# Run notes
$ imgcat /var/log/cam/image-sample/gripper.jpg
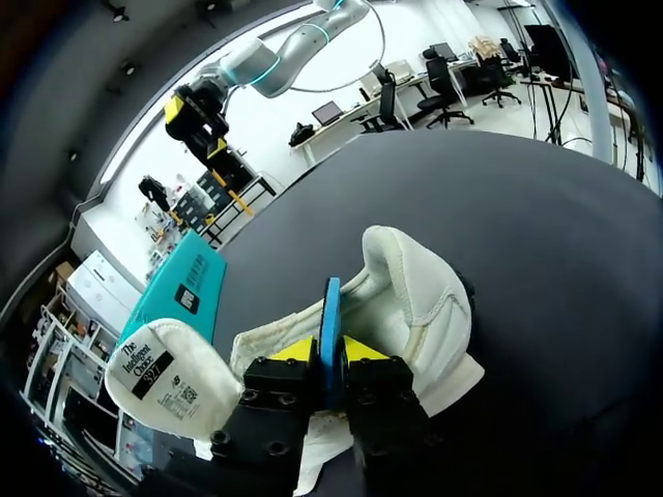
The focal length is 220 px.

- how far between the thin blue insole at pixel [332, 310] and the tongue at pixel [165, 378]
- Around 4.2 inches.
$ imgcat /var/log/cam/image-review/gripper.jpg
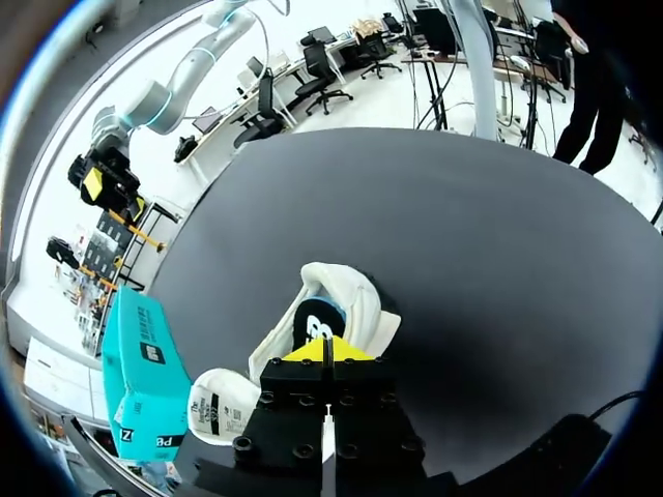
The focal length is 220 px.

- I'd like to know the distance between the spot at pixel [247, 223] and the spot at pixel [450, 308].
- Around 17.3 inches.
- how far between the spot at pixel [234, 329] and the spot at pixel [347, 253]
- Around 9.2 inches.
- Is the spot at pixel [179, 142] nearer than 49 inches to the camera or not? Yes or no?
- No.
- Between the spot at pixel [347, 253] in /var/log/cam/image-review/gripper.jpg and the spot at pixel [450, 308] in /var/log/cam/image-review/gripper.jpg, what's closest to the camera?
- The spot at pixel [450, 308] in /var/log/cam/image-review/gripper.jpg.
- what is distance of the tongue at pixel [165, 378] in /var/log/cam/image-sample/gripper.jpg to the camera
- Around 3.3 inches.
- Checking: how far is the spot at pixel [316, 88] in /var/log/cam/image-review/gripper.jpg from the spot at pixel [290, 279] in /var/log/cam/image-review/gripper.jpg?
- Around 112.2 inches.
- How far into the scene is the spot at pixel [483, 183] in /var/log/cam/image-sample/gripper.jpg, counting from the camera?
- Around 9.2 inches.
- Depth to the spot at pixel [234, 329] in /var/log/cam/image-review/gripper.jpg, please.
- Around 13.4 inches.
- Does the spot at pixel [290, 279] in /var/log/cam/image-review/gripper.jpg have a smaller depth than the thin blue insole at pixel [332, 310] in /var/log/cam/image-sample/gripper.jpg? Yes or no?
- No.
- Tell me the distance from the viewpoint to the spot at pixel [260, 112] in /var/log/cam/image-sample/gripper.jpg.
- Around 95.1 inches.
